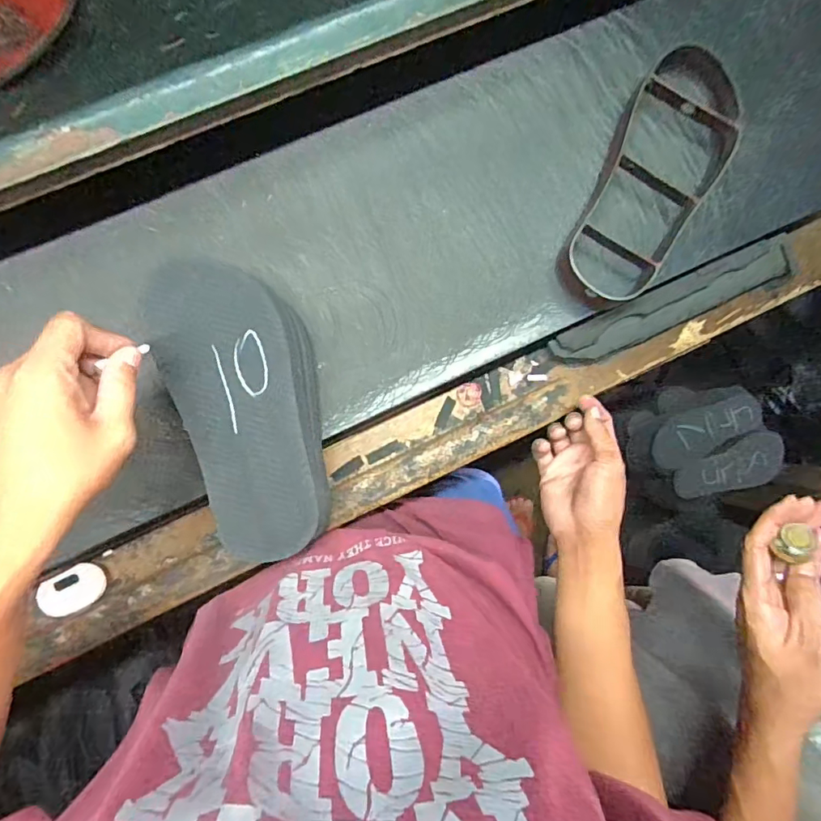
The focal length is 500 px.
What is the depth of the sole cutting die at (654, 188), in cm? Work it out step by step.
Endpoints: (716, 56), (595, 300)
Physical span: about 26.3 cm
Apparent span = sqrt((716 - 595)^2 + (300 - 56)^2) = 272 px
Depth = focal length * physical span / apparent span = 500 * 26.3 / 272 = 48.3 cm
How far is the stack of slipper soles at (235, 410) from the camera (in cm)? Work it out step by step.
Endpoints: (192, 258), (300, 552)
Physical span: about 27.5 cm
Apparent span = sqrt((300 - 192)^2 + (552 - 258)^2) = 313 px
Depth = focal length * physical span / apparent span = 500 * 27.5 / 313 = 43.9 cm
